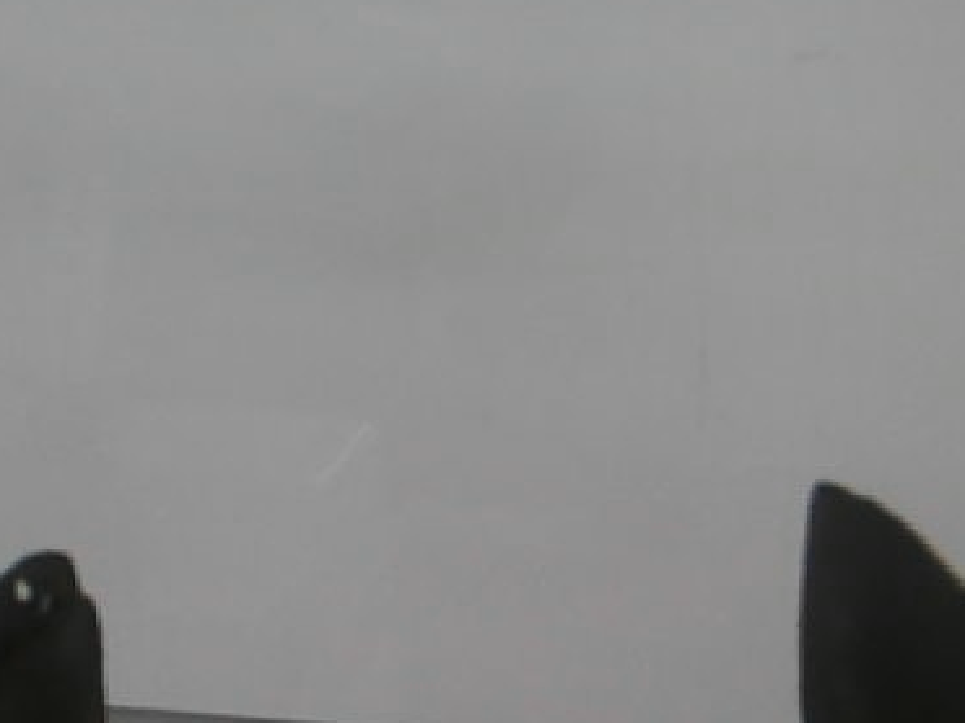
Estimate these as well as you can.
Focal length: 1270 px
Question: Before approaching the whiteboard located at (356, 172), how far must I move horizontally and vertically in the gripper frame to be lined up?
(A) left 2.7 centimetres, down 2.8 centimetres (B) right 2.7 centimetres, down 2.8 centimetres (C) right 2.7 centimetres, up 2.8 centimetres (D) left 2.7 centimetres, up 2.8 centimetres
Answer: A

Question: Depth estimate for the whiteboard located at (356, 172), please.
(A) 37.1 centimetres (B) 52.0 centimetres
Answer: A

